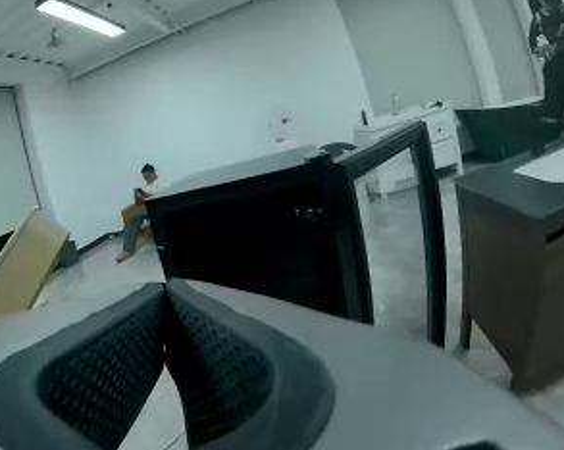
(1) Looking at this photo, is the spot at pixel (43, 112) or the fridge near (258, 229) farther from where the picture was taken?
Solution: The spot at pixel (43, 112) lies farther out.
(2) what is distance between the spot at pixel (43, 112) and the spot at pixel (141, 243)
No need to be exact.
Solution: The distance is about 237 centimetres.
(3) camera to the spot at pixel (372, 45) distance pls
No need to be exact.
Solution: The spot at pixel (372, 45) sits about 337 centimetres away.
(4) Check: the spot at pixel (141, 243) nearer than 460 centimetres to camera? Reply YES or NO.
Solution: YES
